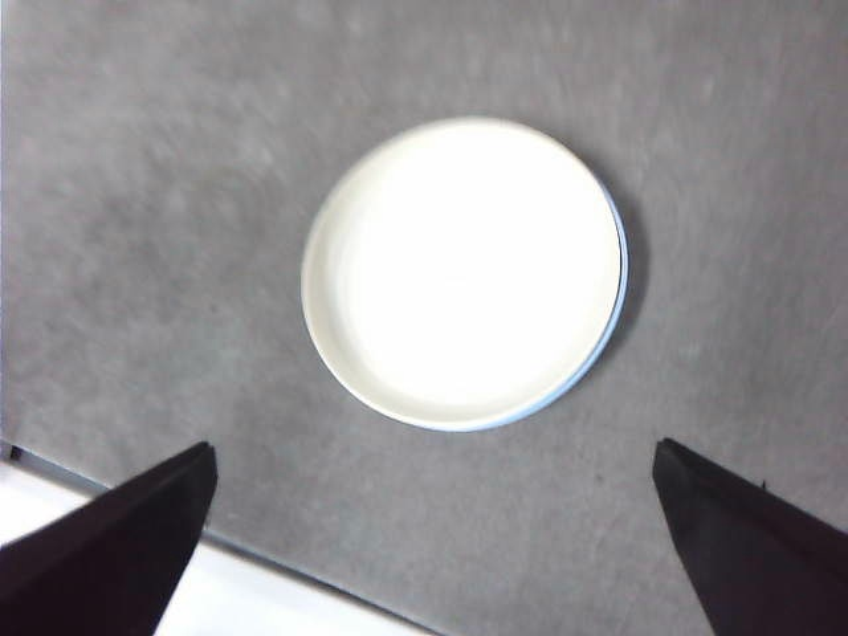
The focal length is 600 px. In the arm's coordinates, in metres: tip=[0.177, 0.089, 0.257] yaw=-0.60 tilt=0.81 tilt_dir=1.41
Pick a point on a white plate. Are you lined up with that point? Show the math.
White plate: pixel (464, 277)
Going straight down, the gripper lands at: (611, 508)
Error right in the image ~ -0.081 m
Error up in the image ~ 0.148 m
Image right, in the arm's axes = (cos(yaw), sin(yaw)) = (cos(-0.60), sin(-0.60)) = (0.825, -0.565)
Image up, in the arm's axes = (-sin(yaw), cos(yaw)) = (0.565, 0.825)
Move = error right * image right + error up * image up = -0.081 * (0.825, -0.565) + 0.148 * (0.565, 0.825) = (0.017, 0.168) m
Target = tip + move = (0.177, 0.089) + (0.017, 0.168) = (0.194, 0.257) m
Length of the move = sqrt(0.017**2 + 0.168**2) = 0.169 m
Lined up (within 0.02 m)? 0.169 >= 0.02, so no
